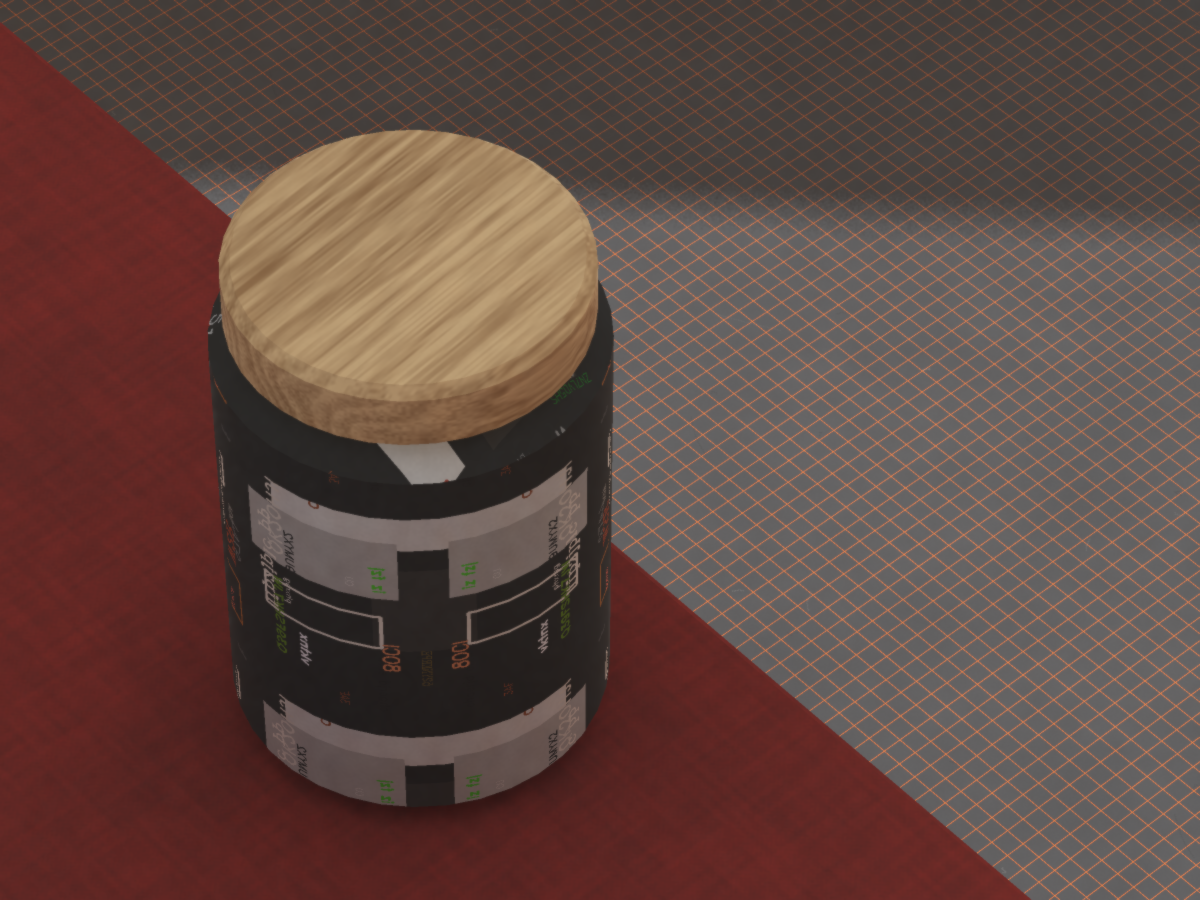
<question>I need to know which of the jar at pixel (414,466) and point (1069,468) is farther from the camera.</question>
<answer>Point (1069,468).</answer>
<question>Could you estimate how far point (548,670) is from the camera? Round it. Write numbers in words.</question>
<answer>Eighty-eight centimetres.</answer>
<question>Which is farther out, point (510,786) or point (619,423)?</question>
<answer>Point (619,423).</answer>
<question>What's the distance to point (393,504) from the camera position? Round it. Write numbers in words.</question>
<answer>Eighty-three centimetres.</answer>
